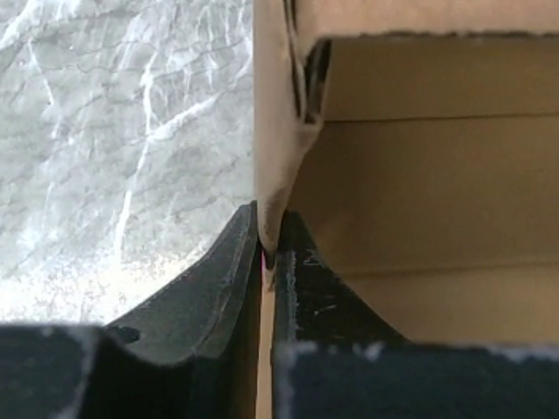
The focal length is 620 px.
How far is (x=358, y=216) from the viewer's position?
233mm

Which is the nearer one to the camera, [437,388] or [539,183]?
[437,388]

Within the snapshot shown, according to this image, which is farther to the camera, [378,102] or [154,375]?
[378,102]

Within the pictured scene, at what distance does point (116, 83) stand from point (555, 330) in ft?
0.617

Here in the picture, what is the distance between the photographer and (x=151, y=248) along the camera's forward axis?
0.743ft

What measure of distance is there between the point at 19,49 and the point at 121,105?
1.79 inches

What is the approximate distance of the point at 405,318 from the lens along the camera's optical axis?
0.751 feet

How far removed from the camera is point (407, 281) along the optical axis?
23.1 centimetres

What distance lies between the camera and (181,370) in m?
0.044

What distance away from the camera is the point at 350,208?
0.233 meters

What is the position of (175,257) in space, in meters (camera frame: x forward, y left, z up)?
(0.226, 0.037, -0.017)

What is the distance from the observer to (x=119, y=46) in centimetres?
23.8

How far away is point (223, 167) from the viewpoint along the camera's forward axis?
232 mm

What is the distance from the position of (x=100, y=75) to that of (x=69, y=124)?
22mm

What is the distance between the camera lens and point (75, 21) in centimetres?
23.8

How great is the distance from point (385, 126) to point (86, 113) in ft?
0.371

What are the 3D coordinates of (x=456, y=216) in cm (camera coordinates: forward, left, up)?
(23.4, -6.7, -0.2)

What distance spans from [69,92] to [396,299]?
0.473 ft

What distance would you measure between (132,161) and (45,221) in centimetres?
3.7

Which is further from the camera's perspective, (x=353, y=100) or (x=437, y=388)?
(x=353, y=100)

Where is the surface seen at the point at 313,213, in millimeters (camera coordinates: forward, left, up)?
(232, -13, -1)
